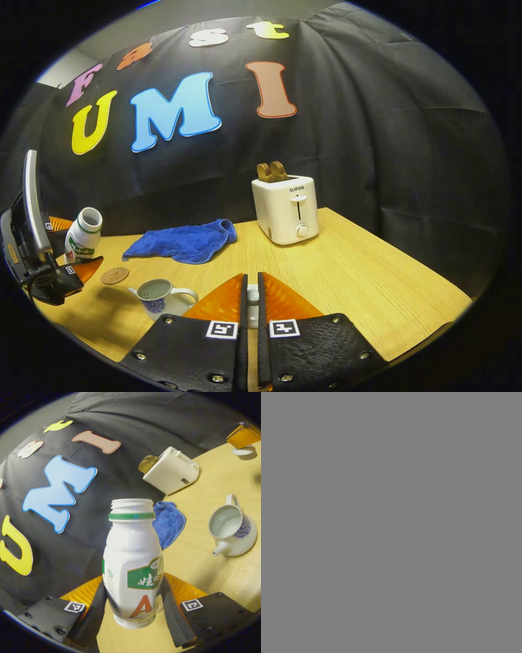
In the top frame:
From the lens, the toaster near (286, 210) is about 374 millimeters away.
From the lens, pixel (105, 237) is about 571 millimeters away.
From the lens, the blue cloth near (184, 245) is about 423 millimeters away.
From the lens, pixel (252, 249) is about 409 millimeters away.
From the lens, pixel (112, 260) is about 352 millimeters away.
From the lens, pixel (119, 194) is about 550 millimeters away.
